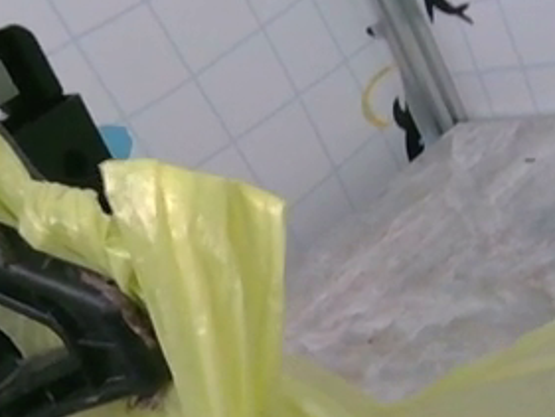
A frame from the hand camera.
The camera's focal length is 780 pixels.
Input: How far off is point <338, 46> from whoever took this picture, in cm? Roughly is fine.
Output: About 87 cm from the camera.
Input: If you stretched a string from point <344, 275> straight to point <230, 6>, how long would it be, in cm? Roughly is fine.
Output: Best guess: 30 cm.
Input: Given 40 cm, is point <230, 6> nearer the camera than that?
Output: No
